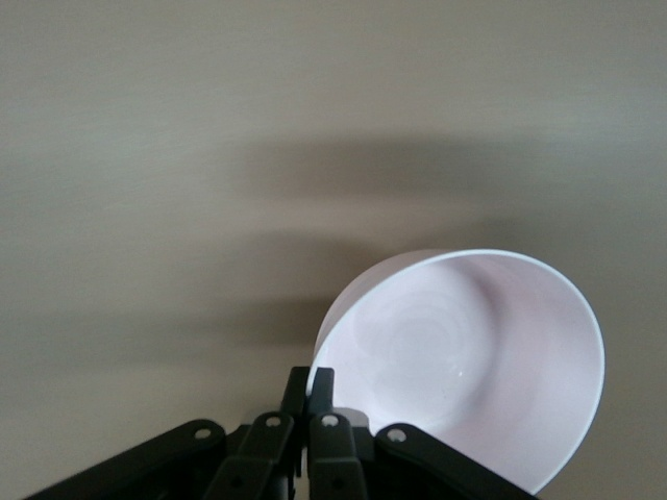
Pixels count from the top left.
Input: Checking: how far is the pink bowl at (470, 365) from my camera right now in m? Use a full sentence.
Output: The estimated depth of the pink bowl at (470, 365) from the camera is 0.190 metres.
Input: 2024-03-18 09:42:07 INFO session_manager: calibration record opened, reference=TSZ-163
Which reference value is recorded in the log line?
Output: The recorded reference value is TSZ-163.
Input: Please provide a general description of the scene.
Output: A black gripper at the bottom of the view holds a pale pinkish-white, round, open container by its rim. The container appears empty, and soft shadows fall across the plain background.
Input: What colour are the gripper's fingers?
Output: Black
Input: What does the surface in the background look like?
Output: A plain, smooth beige-grey surface
